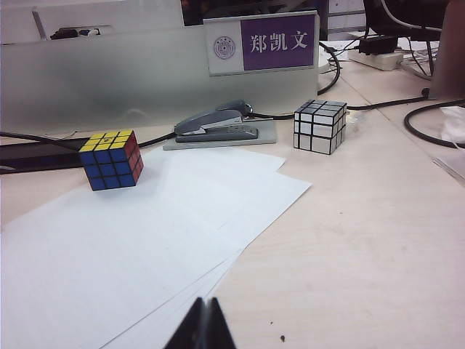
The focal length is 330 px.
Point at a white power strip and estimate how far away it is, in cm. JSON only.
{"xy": [386, 61], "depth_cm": 78.8}
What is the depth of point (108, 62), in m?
0.57
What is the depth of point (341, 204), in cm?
36.4
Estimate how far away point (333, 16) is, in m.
3.25
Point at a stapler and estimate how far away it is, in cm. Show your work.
Pixel: (219, 123)
Edges: (215, 109), (216, 140)
Apparent size = sqrt((216 - 215)^2 + (140 - 109)^2) = 31 px
Actual size: about 5.0 cm
Depth = focal length * actual size / apparent size = 330 * 5.0 / 31 = 53.2 cm
